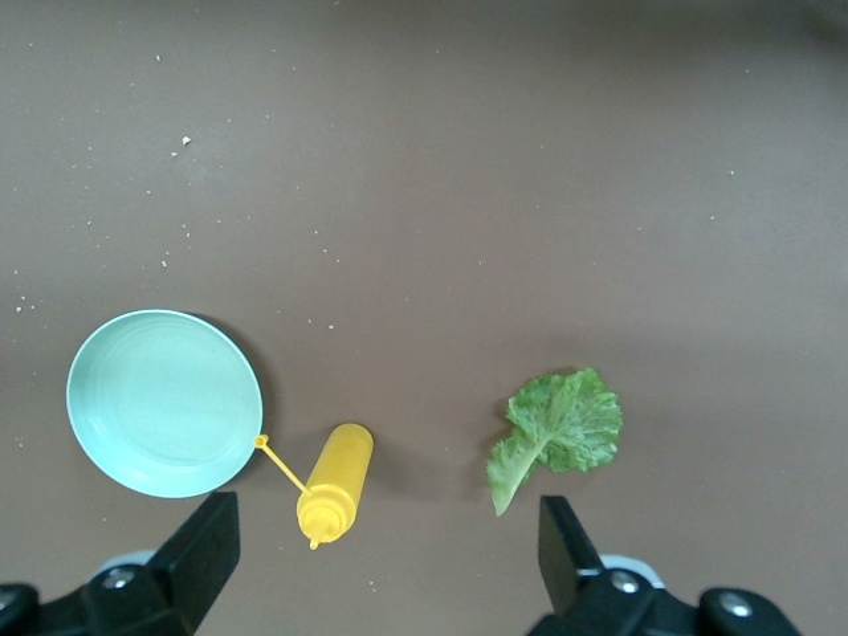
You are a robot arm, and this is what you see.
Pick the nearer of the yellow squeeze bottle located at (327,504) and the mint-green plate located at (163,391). yellow squeeze bottle
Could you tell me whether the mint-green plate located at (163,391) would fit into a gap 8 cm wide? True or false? false
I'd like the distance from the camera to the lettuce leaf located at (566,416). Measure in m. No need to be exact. 0.52
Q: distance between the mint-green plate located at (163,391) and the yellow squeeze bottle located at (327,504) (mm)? 250
